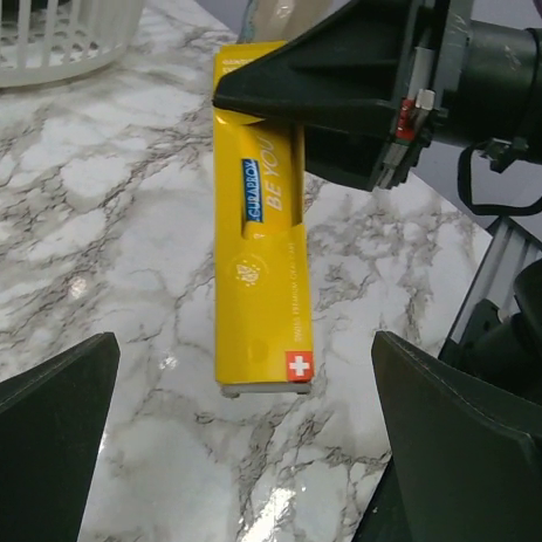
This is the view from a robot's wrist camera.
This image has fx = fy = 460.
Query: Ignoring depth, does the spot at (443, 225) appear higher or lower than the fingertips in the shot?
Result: higher
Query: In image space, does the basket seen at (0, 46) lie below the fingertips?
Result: no
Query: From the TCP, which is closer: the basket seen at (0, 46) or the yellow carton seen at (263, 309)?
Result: the yellow carton
